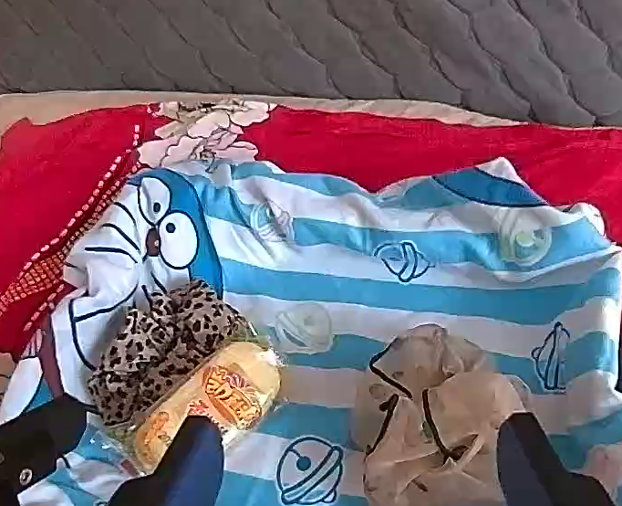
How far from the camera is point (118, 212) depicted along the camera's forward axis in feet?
1.139

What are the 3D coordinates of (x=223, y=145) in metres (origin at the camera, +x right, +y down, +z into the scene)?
(-0.074, -0.090, 0.463)

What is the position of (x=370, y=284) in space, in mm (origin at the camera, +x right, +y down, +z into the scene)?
(36, 19, 341)

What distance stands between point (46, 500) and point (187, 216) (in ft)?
0.640

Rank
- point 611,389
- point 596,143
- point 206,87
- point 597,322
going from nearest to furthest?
point 611,389, point 597,322, point 596,143, point 206,87

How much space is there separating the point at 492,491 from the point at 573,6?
42.1 cm

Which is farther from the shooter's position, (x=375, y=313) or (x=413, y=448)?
(x=375, y=313)

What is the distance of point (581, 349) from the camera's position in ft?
0.812

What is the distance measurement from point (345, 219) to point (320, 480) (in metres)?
0.153

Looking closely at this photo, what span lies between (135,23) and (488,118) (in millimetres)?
376

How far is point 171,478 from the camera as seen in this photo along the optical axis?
0.311 ft

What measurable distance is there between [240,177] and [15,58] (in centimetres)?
43.8

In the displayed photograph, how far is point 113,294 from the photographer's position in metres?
0.310

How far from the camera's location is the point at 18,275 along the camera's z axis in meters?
0.375

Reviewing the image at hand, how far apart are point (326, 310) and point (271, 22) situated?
0.319 m

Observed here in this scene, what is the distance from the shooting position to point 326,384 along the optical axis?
295 millimetres

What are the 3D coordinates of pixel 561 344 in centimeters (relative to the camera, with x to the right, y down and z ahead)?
(13.2, 4.8, 27.2)

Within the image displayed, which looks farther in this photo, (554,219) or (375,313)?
(375,313)

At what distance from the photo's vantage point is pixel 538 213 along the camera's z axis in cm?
28.0

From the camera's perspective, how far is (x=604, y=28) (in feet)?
1.414

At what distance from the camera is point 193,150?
0.459 metres

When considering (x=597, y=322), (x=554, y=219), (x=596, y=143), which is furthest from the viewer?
(x=596, y=143)
